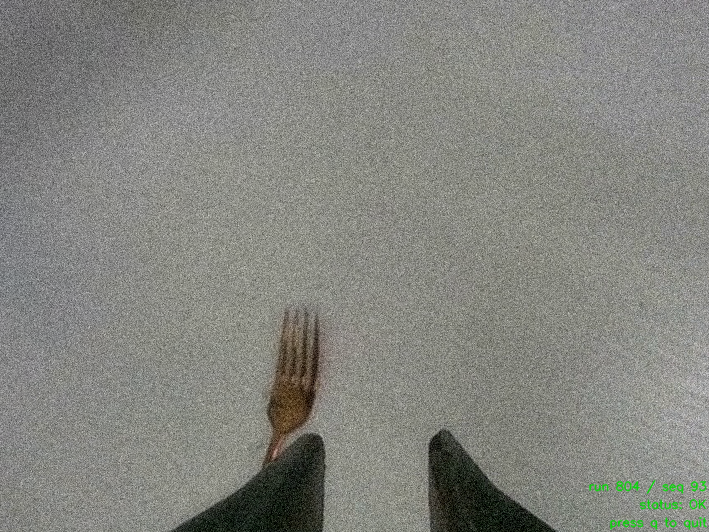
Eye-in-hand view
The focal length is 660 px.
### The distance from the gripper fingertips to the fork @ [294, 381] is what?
183 millimetres.

